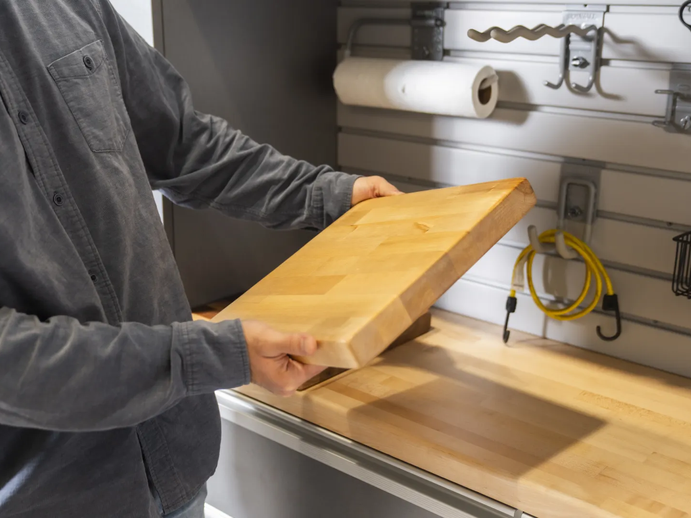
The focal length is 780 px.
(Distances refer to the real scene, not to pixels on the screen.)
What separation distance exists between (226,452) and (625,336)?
761 mm

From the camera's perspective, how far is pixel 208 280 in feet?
5.34

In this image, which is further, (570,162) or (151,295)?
(570,162)

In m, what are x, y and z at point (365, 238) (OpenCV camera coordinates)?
(0.03, -0.03, 1.03)

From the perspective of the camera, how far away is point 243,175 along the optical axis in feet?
3.92

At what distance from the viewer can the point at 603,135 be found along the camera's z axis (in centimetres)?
137

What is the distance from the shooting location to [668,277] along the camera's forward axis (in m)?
1.35

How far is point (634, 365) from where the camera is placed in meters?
1.41

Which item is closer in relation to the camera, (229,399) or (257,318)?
(257,318)

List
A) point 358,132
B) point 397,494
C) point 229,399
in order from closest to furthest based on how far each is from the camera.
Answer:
point 397,494 → point 229,399 → point 358,132

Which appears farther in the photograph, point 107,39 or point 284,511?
point 284,511

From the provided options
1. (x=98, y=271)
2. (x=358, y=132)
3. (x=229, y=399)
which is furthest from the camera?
(x=358, y=132)

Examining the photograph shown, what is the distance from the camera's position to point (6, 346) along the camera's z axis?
0.74m

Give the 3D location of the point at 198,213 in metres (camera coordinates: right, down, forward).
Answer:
(-0.29, -0.09, 1.56)

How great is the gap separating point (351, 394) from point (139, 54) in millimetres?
613

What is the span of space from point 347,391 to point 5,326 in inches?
25.4

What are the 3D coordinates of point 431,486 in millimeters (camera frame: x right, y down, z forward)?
(123, 326, 1116)

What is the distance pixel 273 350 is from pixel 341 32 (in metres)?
1.12

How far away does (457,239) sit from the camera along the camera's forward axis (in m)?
0.90

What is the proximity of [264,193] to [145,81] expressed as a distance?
233 mm

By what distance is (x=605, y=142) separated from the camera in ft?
4.49

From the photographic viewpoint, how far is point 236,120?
159cm

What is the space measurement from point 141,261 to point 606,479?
2.19 ft
